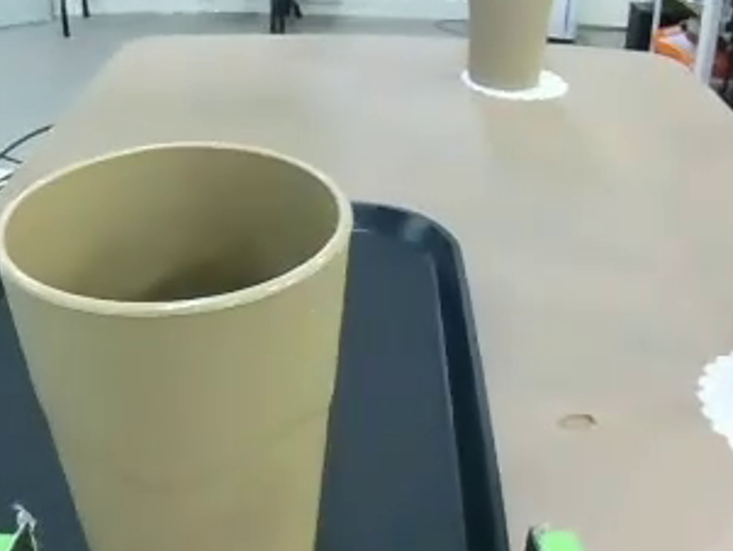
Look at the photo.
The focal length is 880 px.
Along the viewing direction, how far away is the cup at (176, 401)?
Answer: 18.7cm
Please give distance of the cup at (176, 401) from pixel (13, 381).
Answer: 24.6cm
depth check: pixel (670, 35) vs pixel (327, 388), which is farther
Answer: Pixel (670, 35)
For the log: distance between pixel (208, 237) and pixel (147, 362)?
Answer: 8.0cm
